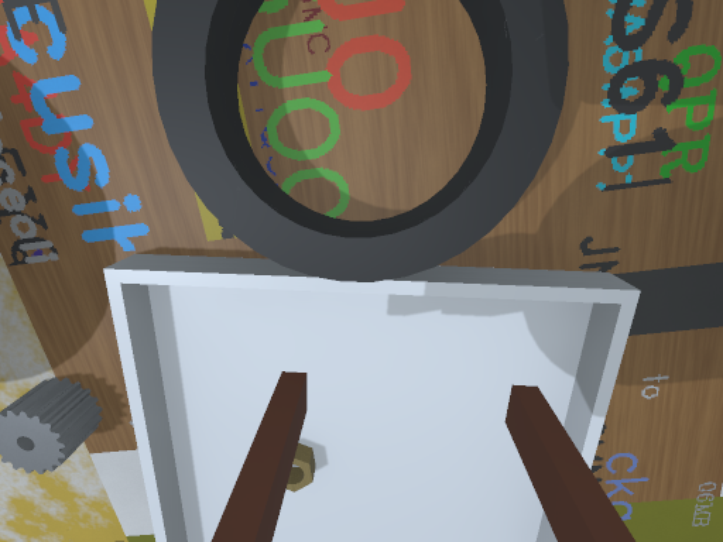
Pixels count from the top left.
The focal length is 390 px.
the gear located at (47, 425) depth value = 14 cm
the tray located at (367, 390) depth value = 15 cm
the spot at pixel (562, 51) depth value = 9 cm
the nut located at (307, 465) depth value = 15 cm
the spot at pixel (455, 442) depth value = 16 cm
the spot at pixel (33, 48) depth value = 12 cm
